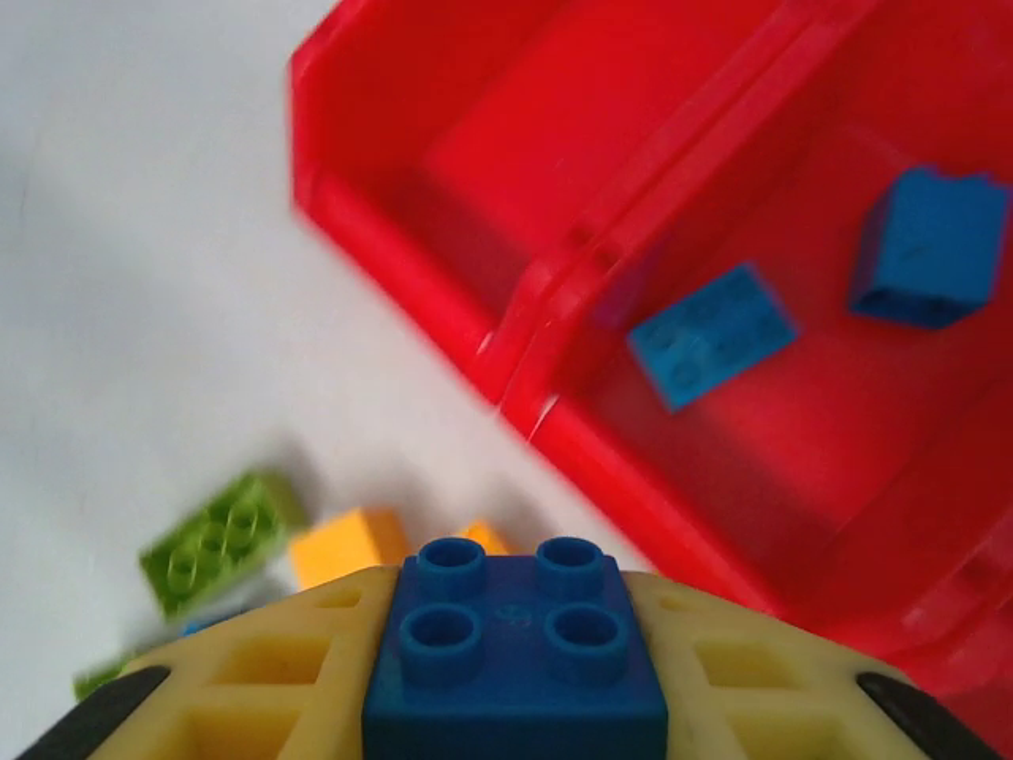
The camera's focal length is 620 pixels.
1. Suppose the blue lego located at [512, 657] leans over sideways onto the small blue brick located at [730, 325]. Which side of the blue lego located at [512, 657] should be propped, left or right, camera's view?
right
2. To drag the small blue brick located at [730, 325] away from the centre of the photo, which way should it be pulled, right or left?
right
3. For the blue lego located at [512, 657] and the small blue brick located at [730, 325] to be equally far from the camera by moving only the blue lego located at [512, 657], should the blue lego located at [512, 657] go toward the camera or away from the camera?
away from the camera
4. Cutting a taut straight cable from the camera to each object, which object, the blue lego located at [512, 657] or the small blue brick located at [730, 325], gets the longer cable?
the small blue brick
